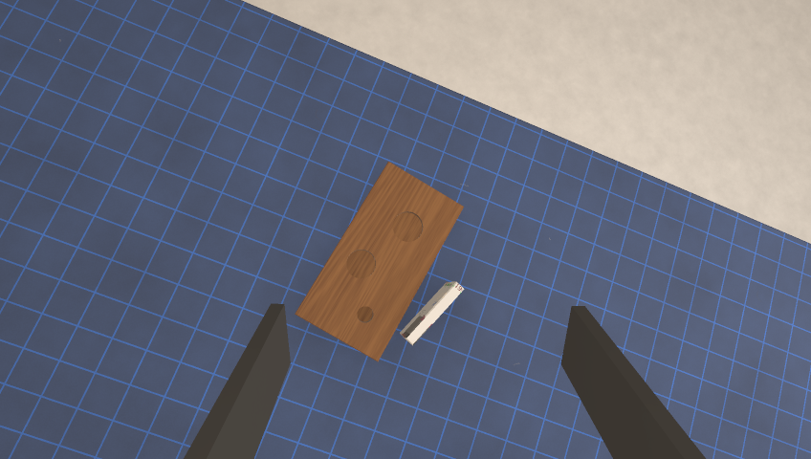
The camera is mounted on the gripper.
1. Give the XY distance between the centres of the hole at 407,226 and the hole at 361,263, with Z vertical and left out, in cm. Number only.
4.4
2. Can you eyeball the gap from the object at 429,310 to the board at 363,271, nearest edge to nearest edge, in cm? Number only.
0.5
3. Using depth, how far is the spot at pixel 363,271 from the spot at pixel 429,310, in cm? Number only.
5.8
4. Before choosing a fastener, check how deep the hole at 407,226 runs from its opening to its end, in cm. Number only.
0.4
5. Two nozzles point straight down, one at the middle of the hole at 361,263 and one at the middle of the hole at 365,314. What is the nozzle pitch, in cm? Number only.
3.6
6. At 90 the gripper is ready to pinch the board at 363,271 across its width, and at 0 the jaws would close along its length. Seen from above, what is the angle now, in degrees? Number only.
61
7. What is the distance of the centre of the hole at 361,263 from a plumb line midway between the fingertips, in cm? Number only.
3.8
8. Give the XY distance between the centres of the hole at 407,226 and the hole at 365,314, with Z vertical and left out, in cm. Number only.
7.1
